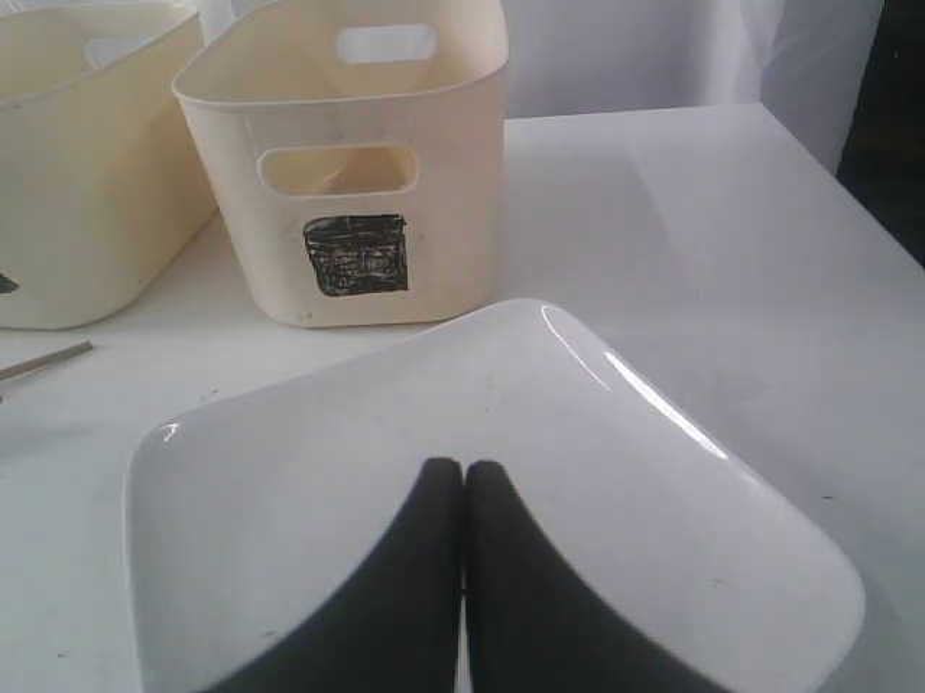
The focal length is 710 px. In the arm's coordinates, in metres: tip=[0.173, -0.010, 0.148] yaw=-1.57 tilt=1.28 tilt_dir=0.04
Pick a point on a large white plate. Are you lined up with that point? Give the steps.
Large white plate: at (288, 478)
Where the gripper would land, going straight down: below the image
Gap right in the image ≈ -0.094 m
Gap up in the image ≈ 0.141 m
Image right, in the arm's axes = (cos(yaw), sin(yaw)) = (cos(-1.57), sin(-1.57)) = (0.001, -1.000)
Image up, in the arm's axes = (-sin(yaw), cos(yaw)) = (1.000, 0.001)
Move = gap right × image right + gap up × image up = -0.094 × (0.001, -1.000) + 0.141 × (1.000, 0.001) = (0.141, 0.094) m
Goal = tip + move = (0.173, -0.010) + (0.141, 0.094) = (0.314, 0.084) m
Distance to move = √(0.141² + 0.094²) = 0.169 m
Lined up (within 0.02 m)? 0.169 ≥ 0.02, so no
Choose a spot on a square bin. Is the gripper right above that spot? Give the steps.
Square bin: at (447, 215)
Where the gripper would land, going straight down: below the image
Gap right in the image ≈ -0.014 m
Gap up in the image ≈ 0.245 m
Image right, in the arm's axes = (cos(yaw), sin(yaw)) = (cos(-1.57), sin(-1.57)) = (0.001, -1.000)
Image up, in the arm's axes = (-sin(yaw), cos(yaw)) = (1.000, 0.001)
Move = gap right × image right + gap up × image up = -0.014 × (0.001, -1.000) + 0.245 × (1.000, 0.001) = (0.245, 0.014) m
Goal = tip + move = (0.173, -0.010) + (0.245, 0.014) = (0.418, 0.004) m
Distance to move = √(0.245² + 0.014²) = 0.245 m
Lined up (within 0.02 m)? 0.245 ≥ 0.02, so no
